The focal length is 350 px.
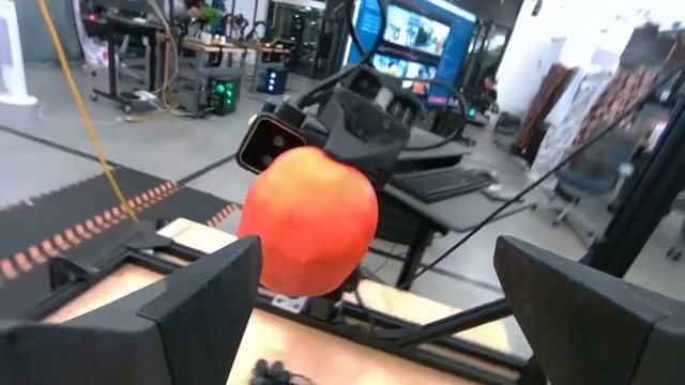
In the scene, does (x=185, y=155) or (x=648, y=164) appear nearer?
(x=648, y=164)

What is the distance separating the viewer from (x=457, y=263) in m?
2.680

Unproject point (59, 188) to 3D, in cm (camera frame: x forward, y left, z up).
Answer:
(229.1, 190.9, 4.9)

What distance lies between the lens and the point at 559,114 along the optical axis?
4.561m

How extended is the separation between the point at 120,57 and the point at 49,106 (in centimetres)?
122.4

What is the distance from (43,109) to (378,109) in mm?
4563

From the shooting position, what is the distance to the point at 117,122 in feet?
11.988

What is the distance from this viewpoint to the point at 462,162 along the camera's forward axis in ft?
5.024

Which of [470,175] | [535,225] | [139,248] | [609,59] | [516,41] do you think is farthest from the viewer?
[516,41]

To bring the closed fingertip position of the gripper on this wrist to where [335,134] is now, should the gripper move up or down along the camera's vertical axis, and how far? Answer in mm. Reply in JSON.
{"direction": "up", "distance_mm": 53}

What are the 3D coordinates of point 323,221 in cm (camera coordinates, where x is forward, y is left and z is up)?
(15.1, 0.9, -1.1)

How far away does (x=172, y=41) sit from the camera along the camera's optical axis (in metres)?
4.238

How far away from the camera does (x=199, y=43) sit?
4.562 metres

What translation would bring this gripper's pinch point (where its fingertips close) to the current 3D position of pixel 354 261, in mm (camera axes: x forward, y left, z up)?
(56, 6, -12)

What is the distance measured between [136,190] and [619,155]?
15.296ft

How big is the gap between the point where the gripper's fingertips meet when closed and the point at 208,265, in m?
0.050

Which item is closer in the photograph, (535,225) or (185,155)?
(185,155)

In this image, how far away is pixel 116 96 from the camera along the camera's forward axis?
408.6 centimetres

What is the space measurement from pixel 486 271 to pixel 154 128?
3.589 meters

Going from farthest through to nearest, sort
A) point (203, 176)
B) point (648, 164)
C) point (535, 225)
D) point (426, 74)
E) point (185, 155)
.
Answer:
point (535, 225) > point (185, 155) > point (203, 176) > point (426, 74) > point (648, 164)

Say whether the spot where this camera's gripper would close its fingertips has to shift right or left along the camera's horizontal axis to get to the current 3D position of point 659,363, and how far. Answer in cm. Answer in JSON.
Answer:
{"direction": "right", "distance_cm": 4.1}

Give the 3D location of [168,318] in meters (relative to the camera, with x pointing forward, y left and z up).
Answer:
(0.063, 0.032, -0.022)

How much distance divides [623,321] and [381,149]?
154mm

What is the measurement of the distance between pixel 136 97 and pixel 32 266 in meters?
3.174

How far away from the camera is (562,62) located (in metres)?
4.503

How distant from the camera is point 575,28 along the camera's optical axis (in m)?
4.334

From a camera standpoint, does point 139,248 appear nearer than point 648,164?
No
